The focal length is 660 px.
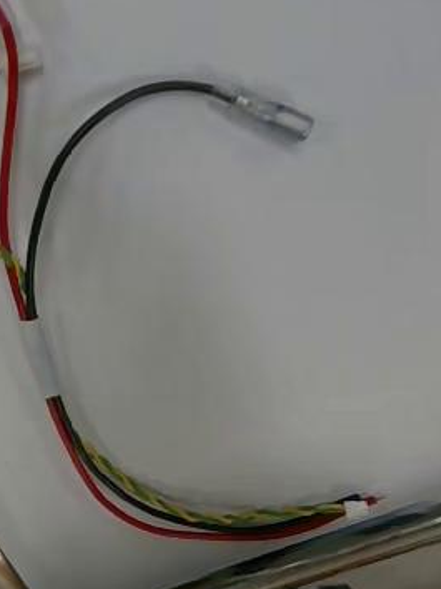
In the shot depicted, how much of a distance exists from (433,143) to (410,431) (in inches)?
2.97

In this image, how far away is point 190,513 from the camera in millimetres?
185

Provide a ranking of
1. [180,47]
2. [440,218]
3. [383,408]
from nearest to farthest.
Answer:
[180,47], [440,218], [383,408]

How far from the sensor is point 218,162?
144mm

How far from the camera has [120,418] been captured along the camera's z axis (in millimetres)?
170

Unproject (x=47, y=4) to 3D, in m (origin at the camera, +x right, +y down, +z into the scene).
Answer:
(-0.034, -0.058, 0.127)

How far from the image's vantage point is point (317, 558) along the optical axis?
192 millimetres

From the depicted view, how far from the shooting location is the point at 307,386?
0.171 metres

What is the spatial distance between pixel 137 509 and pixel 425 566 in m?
0.078

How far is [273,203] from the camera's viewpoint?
0.149 m

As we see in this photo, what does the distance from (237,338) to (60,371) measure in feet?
0.147

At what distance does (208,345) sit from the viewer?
16.3 centimetres

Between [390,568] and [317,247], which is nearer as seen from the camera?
[317,247]

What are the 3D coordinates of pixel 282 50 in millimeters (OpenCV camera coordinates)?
(12, -50, 136)

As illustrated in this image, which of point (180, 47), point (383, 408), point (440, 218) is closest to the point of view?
point (180, 47)

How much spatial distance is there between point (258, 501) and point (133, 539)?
0.124ft

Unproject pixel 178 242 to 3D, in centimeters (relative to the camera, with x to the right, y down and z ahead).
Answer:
(-1.0, -1.2, 15.1)

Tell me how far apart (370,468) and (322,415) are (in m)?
0.023

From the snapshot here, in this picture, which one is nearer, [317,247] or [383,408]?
[317,247]

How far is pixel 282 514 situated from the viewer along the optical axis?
0.188 meters

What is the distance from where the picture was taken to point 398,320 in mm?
165

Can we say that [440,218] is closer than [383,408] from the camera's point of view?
Yes

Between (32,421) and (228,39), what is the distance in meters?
0.105
